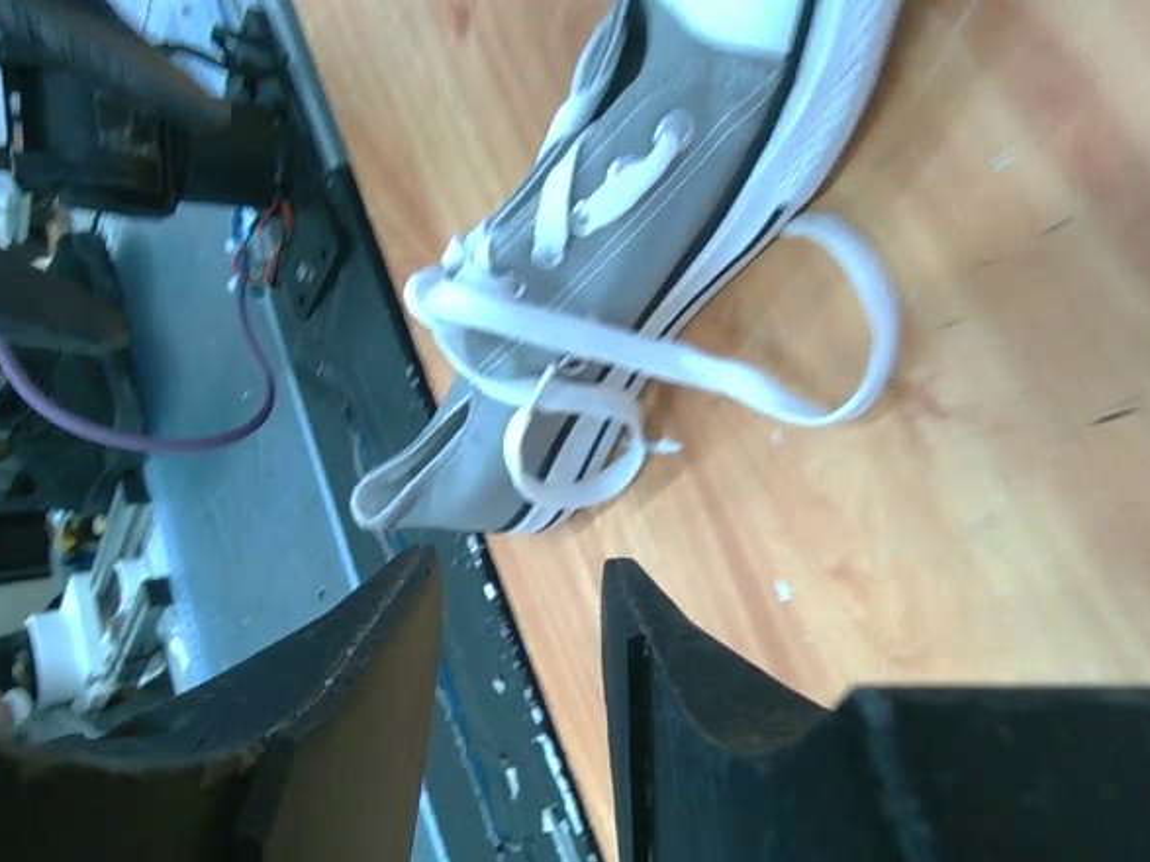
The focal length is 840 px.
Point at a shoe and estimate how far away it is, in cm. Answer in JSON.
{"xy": [708, 118], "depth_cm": 20.7}
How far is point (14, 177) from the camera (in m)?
0.395
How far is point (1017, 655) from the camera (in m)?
0.203
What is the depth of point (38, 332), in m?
0.166
